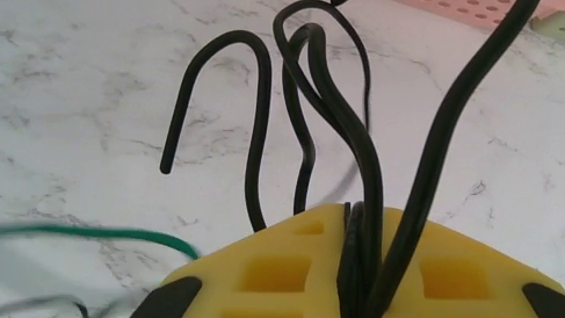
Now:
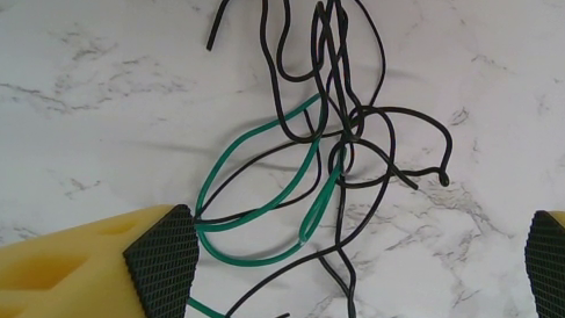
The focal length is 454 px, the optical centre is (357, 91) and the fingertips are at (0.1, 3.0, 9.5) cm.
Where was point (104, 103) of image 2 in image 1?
[207, 160]
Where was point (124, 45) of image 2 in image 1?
[225, 118]
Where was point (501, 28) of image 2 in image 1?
[513, 117]
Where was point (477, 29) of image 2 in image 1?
[492, 117]
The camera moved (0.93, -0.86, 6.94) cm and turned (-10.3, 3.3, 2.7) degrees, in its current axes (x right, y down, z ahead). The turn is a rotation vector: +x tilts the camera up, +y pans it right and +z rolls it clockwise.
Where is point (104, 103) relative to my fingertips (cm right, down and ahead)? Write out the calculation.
Match in image 1: (207, 160)
Lens distortion: small
Without the rotation = (207, 160) rotated by (10.3, -3.3, -2.7) degrees = (181, 86)
Shift in x = 181 − 104 = 77 px
Pixels from centre = 181 − 357 = -176 px
Depth = (focal length × move right − pixels from centre × move ahead) / shift = (454 × 0.93 − (-176) × 6.94) / 77 = (422.22 − (-1221.44)) / 77 = 1643.66 / 77 = 21.3 cm
Right of the camera = (x − centre x) × depth / focal length = (104 − 357) × 21.3 / 454 = -11.9 cm
Down from the camera = (y − centre y) × depth / focal length = (103 − 91) × 21.3 / 454 = 0.6 cm
Offset = (right, down, depth) − fingertips = (-11.9, 0.6, 21.3) − (0.1, 3.0, 9.5) = (-12.0, -2.4, 11.8) cm
Between the fingers? no
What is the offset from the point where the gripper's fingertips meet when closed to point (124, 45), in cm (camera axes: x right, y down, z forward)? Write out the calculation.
Match in image 1: (225, 118)
Lens distortion: small
Without the rotation = (225, 118) rotated by (10.3, -3.3, -2.7) degrees = (195, 43)
Shift in x = 195 − 124 = 71 px
Pixels from centre = 195 − 357 = -162 px
Depth = (focal length × move right − pixels from centre × move ahead) / shift = (454 × 0.93 − (-162) × 6.94) / 71 = (422.22 − (-1124.28)) / 71 = 1546.5 / 71 = 21.8 cm
Right of the camera = (x − centre x) × depth / focal length = (124 − 357) × 21.8 / 454 = -11.2 cm
Down from the camera = (y − centre y) × depth / focal length = (45 − 91) × 21.8 / 454 = -2.2 cm
Offset = (right, down, depth) − fingertips = (-11.2, -2.2, 21.8) − (0.1, 3.0, 9.5) = (-11.3, -5.2, 12.3) cm
Between the fingers? no
